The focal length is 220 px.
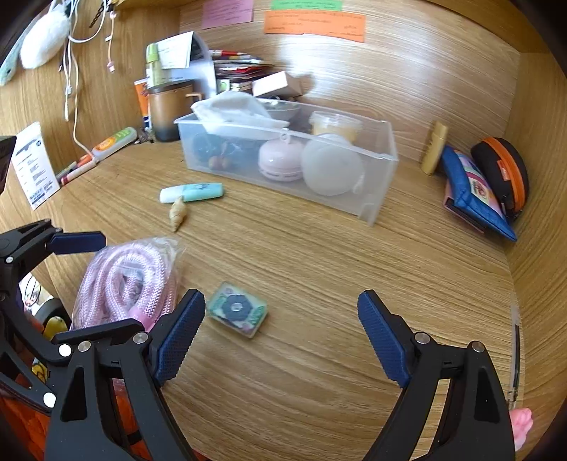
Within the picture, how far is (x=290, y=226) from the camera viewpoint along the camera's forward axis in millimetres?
210

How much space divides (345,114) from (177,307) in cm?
33.0

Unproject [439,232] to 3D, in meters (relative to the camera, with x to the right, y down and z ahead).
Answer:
(0.199, -0.005, 0.221)

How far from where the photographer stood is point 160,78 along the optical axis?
0.323 metres

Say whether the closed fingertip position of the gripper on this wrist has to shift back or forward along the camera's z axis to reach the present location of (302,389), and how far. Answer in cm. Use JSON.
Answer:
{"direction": "back", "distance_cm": 2.0}

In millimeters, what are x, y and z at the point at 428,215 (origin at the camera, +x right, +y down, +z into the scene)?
(198, -28, 243)

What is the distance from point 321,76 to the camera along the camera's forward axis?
1.141 ft

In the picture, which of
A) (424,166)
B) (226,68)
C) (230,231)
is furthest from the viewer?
(424,166)

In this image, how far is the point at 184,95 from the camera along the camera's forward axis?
311 millimetres

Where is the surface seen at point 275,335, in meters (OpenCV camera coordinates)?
(-0.003, 0.065, 0.135)

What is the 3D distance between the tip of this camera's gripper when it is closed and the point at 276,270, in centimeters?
4.5

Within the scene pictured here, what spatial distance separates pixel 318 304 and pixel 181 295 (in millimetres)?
102

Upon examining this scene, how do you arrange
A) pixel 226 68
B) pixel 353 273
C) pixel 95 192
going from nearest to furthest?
pixel 353 273
pixel 95 192
pixel 226 68

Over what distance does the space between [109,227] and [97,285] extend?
0.348ft

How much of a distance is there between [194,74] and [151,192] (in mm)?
272

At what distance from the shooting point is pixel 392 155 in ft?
0.548

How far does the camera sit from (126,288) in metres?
0.128

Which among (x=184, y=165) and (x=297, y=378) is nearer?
(x=297, y=378)

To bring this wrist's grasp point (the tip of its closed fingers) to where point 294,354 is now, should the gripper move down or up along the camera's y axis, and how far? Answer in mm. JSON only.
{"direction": "down", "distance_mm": 39}

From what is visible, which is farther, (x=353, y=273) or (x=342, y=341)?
(x=353, y=273)

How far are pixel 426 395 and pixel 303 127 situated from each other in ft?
1.206

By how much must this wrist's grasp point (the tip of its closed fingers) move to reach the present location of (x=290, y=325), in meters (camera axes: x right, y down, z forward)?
(0.006, 0.024, 0.012)

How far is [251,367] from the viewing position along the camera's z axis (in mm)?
118

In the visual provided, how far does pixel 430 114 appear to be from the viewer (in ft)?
0.968

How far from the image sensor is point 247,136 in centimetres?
21.1

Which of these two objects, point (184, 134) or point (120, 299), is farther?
point (184, 134)

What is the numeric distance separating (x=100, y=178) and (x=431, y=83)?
2.005 feet
